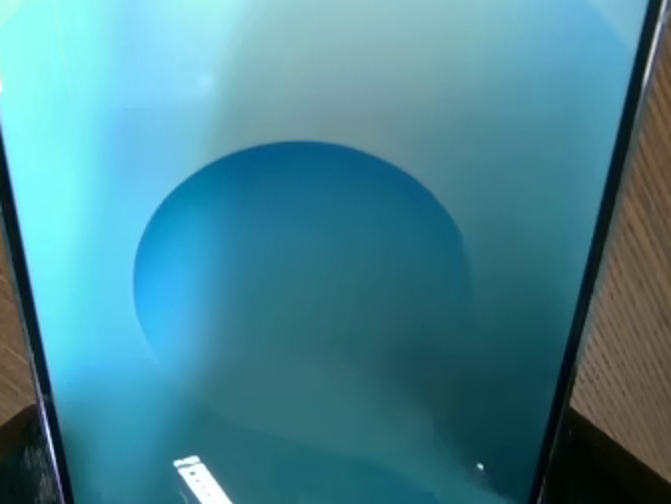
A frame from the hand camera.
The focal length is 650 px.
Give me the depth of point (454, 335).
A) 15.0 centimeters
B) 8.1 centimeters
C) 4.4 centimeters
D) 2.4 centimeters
B
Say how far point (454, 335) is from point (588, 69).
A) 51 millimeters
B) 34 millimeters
B
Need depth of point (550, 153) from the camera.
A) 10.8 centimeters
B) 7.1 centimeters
B
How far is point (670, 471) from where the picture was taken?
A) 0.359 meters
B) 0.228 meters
B
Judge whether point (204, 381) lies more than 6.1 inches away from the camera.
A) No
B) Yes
A
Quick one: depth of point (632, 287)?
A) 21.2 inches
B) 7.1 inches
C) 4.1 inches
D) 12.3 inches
B
